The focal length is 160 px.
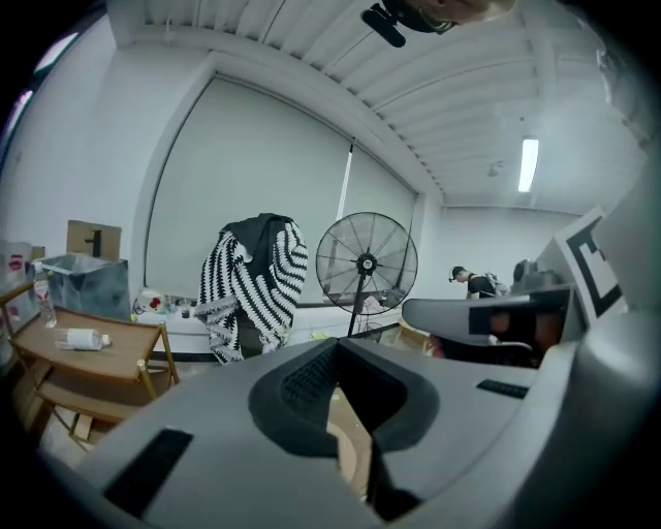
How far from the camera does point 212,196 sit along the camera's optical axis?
0.996 meters

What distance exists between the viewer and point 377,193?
6.540ft

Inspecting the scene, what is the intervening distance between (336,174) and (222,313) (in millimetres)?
1660

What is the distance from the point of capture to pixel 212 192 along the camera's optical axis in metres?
0.990

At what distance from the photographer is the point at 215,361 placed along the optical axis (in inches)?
39.39

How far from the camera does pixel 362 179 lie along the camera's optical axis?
1.806 m

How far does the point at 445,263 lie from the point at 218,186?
3688mm

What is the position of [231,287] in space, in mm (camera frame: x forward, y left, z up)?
(661, 467, -113)

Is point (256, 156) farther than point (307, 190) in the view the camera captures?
No

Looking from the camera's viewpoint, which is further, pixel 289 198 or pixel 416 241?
pixel 416 241

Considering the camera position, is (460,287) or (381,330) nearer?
(381,330)

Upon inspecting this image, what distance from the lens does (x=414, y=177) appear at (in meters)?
2.153

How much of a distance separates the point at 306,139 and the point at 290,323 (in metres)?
1.676

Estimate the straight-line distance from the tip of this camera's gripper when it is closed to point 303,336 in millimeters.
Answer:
1540

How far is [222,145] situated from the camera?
0.940 metres

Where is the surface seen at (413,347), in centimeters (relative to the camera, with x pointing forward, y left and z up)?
(185.4, -114.4, -116.0)

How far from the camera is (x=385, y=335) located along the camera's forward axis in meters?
2.134

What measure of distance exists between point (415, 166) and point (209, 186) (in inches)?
105.19

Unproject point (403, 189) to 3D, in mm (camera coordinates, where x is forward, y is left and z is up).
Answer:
(2346, -1223, 1254)

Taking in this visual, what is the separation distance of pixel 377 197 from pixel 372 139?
2.490 feet

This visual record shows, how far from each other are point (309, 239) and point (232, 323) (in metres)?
1.063

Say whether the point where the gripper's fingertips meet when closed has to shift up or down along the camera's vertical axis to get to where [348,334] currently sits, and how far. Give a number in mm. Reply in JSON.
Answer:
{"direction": "down", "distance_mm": 556}

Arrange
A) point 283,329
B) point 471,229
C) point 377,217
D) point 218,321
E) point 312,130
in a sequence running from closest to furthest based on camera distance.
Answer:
point 218,321
point 283,329
point 377,217
point 312,130
point 471,229

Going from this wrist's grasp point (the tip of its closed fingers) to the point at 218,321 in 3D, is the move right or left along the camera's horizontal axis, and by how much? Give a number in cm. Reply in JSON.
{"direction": "left", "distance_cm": 55.1}

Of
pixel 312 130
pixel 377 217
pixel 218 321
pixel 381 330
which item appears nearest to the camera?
pixel 218 321

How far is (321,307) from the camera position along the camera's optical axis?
1.855 m

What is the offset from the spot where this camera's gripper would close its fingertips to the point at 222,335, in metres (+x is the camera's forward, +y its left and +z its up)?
(0.519, 0.533, -0.294)
